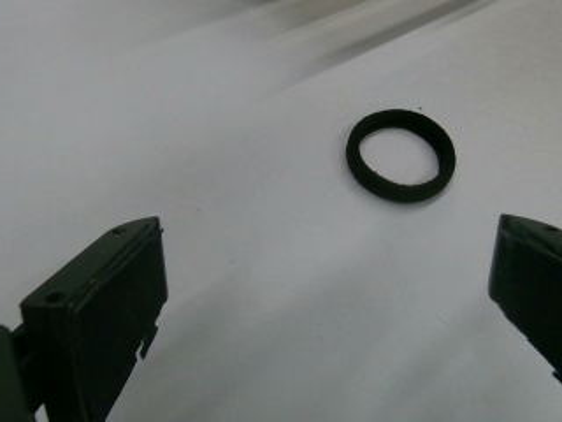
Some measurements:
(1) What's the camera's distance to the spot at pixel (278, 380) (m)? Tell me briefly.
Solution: From where the picture was taken, the spot at pixel (278, 380) is about 0.112 m away.
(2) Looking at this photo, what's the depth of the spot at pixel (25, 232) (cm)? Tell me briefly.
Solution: Relative to the camera, the spot at pixel (25, 232) sits at a depth of 13.3 cm.
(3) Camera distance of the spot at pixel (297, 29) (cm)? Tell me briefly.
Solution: The spot at pixel (297, 29) lies at roughly 20.7 cm from the camera.
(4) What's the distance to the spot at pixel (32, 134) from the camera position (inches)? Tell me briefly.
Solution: The distance between the lens and the spot at pixel (32, 134) is 6.2 in.
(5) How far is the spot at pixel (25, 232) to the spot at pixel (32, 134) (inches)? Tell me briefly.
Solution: distance from the spot at pixel (25, 232) to the spot at pixel (32, 134) is roughly 1.9 in
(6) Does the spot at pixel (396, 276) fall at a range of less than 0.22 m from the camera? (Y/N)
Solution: Y
